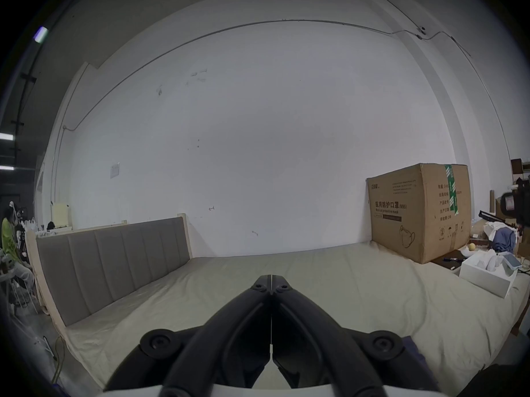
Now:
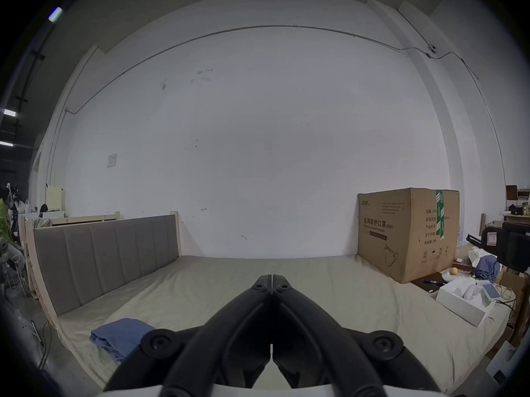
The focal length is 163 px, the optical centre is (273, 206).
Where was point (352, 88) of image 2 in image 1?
[348, 75]
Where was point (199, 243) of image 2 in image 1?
[210, 243]
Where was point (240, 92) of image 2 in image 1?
[237, 89]
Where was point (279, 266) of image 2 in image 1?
[293, 259]
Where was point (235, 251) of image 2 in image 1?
[247, 249]
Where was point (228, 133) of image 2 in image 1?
[228, 130]
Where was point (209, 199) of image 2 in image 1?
[215, 198]
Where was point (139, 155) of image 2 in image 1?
[142, 162]
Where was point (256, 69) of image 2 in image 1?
[250, 65]
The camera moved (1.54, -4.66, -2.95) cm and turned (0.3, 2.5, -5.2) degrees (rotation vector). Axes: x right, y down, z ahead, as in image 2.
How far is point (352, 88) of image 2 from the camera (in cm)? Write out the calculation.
Match in image 1: (348, 75)
Lens distortion: too large to triangulate
Depth ≈ 117.2 cm
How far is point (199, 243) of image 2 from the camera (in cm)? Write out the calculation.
Match in image 1: (210, 243)
Lens distortion: too large to triangulate
Depth ≈ 126.3 cm
